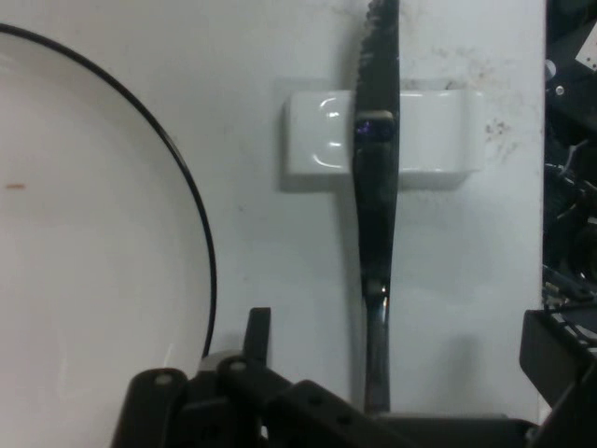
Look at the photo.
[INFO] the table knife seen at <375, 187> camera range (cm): 20
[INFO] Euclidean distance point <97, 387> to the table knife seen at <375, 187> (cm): 13
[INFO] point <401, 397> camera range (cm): 22
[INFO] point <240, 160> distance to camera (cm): 21
